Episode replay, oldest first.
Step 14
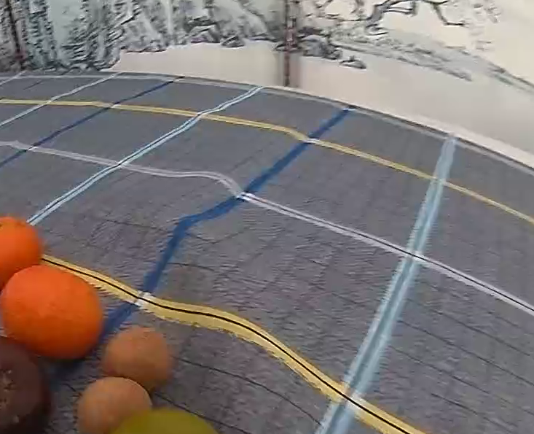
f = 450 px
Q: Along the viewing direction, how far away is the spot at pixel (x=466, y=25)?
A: 49.7 cm
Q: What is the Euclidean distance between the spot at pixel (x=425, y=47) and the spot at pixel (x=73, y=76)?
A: 47.1 cm
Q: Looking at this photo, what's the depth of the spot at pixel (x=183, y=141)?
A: 34.7 cm
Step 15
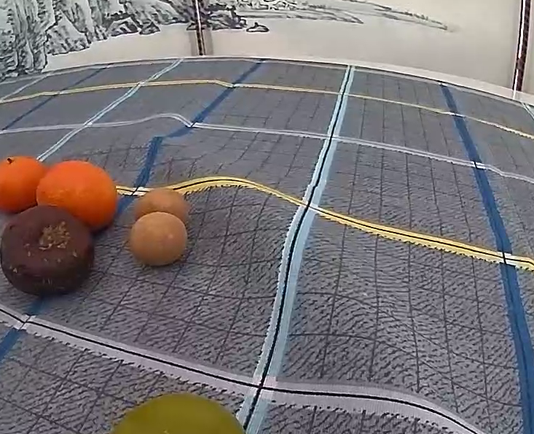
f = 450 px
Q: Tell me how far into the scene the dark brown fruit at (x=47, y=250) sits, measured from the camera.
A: 17.3 cm
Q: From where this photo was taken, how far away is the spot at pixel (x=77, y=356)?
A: 15.1 cm
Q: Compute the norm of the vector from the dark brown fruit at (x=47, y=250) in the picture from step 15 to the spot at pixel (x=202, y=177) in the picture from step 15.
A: 9.7 cm
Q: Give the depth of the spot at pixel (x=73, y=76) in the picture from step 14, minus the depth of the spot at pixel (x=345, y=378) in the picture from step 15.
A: 43.2 cm
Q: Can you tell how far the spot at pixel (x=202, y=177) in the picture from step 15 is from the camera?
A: 24.5 cm
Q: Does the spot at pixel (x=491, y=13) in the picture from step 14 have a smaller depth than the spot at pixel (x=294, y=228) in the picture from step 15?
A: No
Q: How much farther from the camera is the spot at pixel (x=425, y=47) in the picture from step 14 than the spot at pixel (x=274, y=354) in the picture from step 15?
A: 38.0 cm
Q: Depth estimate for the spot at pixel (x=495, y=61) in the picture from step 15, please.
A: 60.1 cm
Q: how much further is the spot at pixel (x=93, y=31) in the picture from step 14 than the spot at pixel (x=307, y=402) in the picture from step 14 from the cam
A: 52.5 cm
